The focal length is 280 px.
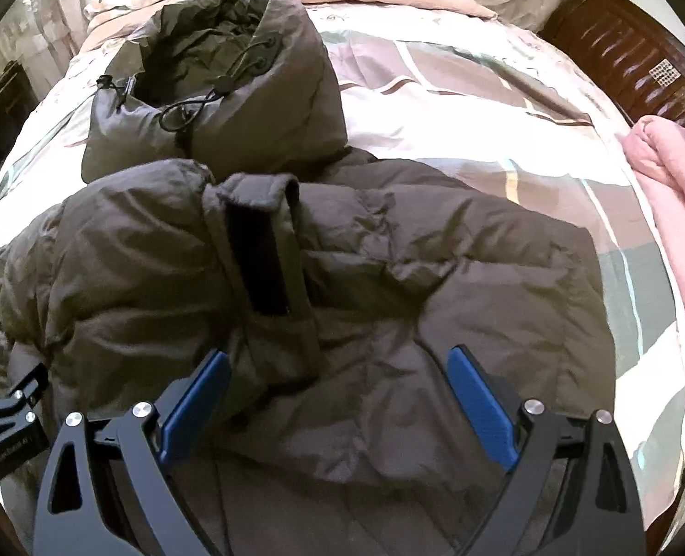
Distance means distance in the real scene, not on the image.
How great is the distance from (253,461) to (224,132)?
20.4 centimetres

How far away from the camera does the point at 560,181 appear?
261 mm

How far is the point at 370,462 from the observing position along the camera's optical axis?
0.128m

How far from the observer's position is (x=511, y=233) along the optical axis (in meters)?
0.155

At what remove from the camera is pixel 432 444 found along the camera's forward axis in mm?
129

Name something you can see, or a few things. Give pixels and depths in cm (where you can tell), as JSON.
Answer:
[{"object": "folded pink cloth", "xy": [667, 210]}, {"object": "dark wooden headboard", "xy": [630, 54]}, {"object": "hood", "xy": [216, 86], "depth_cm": 15.2}]

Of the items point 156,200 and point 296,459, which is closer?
point 156,200

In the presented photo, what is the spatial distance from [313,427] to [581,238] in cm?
23.0

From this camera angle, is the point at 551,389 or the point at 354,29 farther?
the point at 354,29

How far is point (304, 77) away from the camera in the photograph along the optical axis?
0.174m

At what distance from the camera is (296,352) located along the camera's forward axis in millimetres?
138

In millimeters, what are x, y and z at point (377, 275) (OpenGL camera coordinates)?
(19, 1, -152)

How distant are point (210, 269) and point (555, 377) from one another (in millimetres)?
206

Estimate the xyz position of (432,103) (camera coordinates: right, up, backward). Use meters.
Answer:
(0.106, 0.206, -0.277)

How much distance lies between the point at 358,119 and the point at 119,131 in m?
0.232

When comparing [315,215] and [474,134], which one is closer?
[315,215]

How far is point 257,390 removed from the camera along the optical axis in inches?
5.41

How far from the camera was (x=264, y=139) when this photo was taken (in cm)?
17.5
